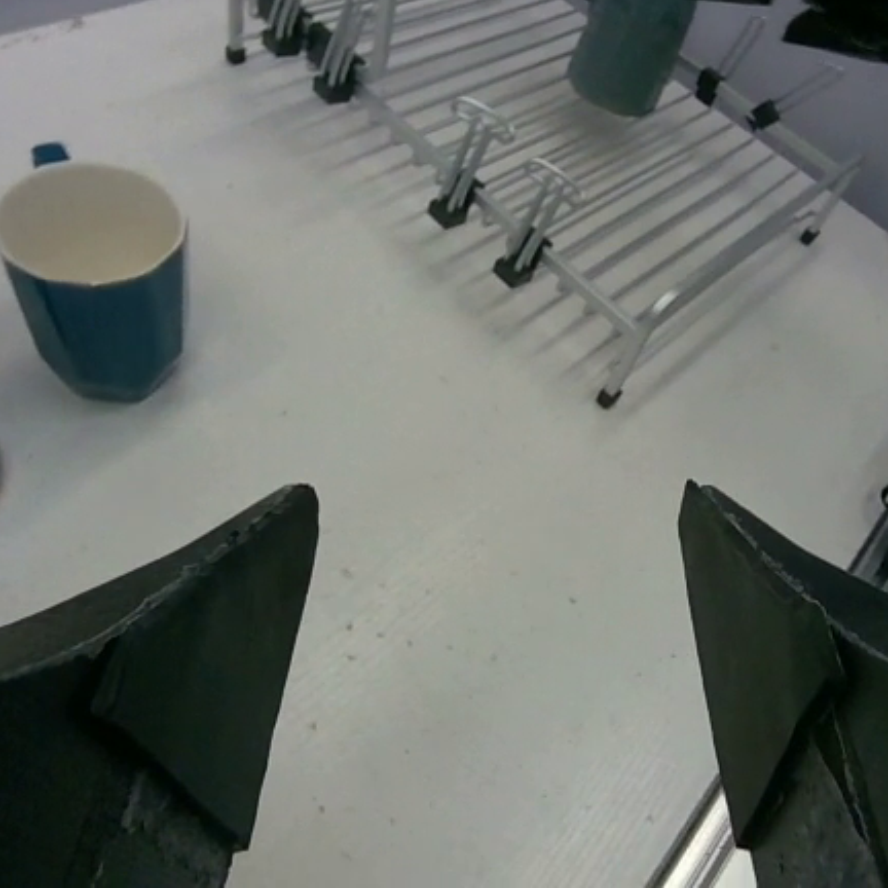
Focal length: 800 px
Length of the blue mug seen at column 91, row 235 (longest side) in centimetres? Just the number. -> 12.1
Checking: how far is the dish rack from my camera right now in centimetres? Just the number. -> 74.6
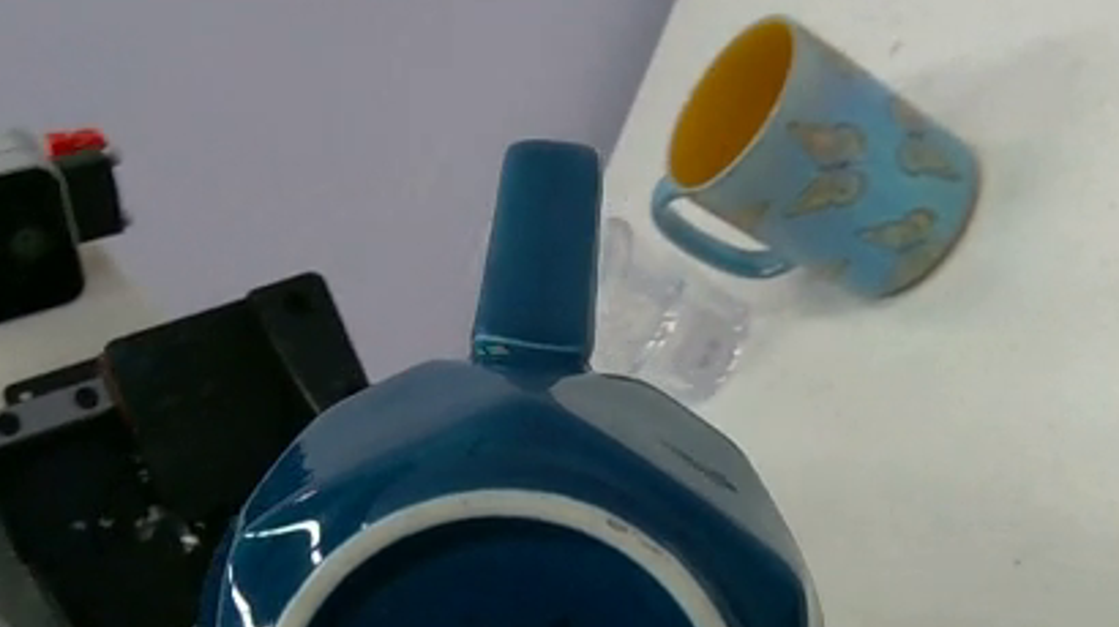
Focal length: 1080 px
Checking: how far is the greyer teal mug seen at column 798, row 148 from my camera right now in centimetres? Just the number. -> 43.4
